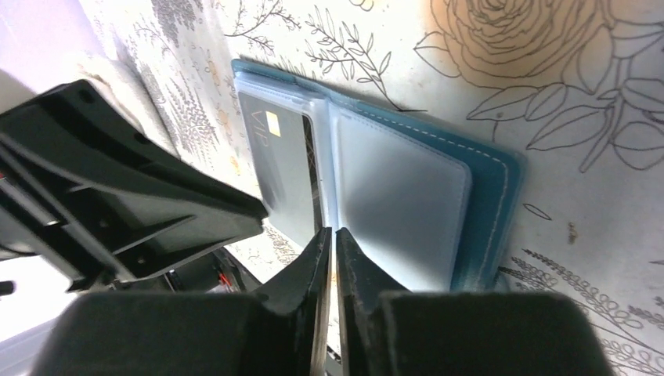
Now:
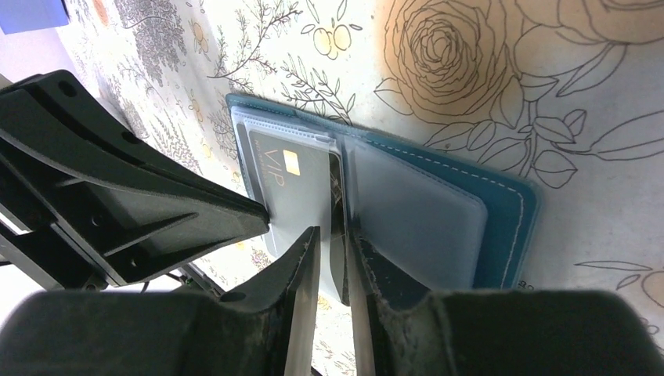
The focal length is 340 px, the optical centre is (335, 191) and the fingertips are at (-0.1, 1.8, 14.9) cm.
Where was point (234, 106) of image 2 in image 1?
[239, 72]
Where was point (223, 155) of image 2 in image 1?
[239, 121]
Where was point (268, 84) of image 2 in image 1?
[290, 42]
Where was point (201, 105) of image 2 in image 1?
[218, 67]
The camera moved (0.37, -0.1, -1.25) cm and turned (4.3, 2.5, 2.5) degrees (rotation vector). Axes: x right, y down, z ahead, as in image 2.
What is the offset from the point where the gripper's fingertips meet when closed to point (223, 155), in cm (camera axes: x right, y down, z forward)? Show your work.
Same point in image 1: (239, 121)
Lens distortion: small
Corrected for the turn = (239, 121) rotated by (-4.3, -2.5, -2.5) degrees = (222, 151)
Parallax in y = 151 − 155 = -4 px, too small to triangulate
Depth ≈ 23.8 cm
Right of the camera = (x − centre x) × depth ÷ focal length = (223 − 335) × 23.8 ÷ 340 = -7.8 cm
Down from the camera = (y − centre y) × depth ÷ focal length = (155 − 191) × 23.8 ÷ 340 = -2.5 cm
Offset = (right, down, depth) − fingertips = (-7.8, -2.5, 23.8) − (-0.1, 1.8, 14.9) = (-7.7, -4.3, 8.9) cm
Between the fingers? no
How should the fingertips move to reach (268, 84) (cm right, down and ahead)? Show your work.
Same point in image 1: (290, 42)
Lens distortion: small
Corrected for the turn = (290, 42) rotated by (-4.3, -2.5, -2.5) degrees = (271, 73)
Parallax in y = 73 − 84 = -11 px
Pixels from centre = 73 − 191 = -118 px
Depth = (focal length × move down − pixels from centre × move ahead) ÷ parallax = (340 × (-0.1) − (-118) × (-1.25)) ÷ (-11) = (-34 − 147.5) ÷ (-11) = -181.5 ÷ (-11) = 16.5 cm
Right of the camera = (x − centre x) × depth ÷ focal length = (268 − 335) × 16.5 ÷ 340 = -3.3 cm
Down from the camera = (y − centre y) × depth ÷ focal length = (84 − 191) × 16.5 ÷ 340 = -5.2 cm
Offset = (right, down, depth) − fingertips = (-3.3, -5.2, 16.5) − (-0.1, 1.8, 14.9) = (-3.2, -7.0, 1.6) cm
Between the fingers? no
